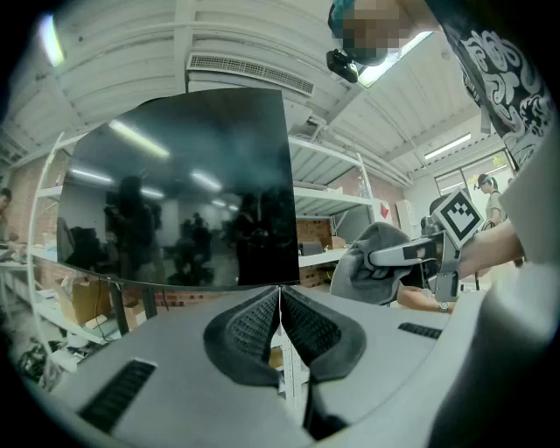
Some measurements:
Q1. Between the spot at pixel (172,188) and the dark TV screen located at (175,201), what's the distance in mm?
A1. Approximately 37 millimeters.

Q2. Estimate how far from the lens the dark TV screen located at (175,201) is. I need it in mm.
A2. Depth: 281 millimeters.

Q3. distance from camera to the spot at pixel (225,164) in mm?
A3. 330 millimeters.

Q4. Find which of the spot at pixel (172,188) and the spot at pixel (275,139) lies farther from the camera.
A4. Looks like the spot at pixel (275,139).

Q5. Does the gap between the lens and the spot at pixel (179,303) exceed 380 millimeters? Write 1 for yes and 0 for no.
A5. 1

Q6. what is distance of the spot at pixel (289,222) to the camera
I need it in mm.
A6. Roughly 370 millimeters from the viewpoint.

Q7. Looking at this photo, what's the depth of the spot at pixel (395,154) in mm?
A7. Depth: 2279 millimeters.

Q8. Depth estimate for the spot at pixel (233,297), please. I need it in mm.
A8. Depth: 85 millimeters.

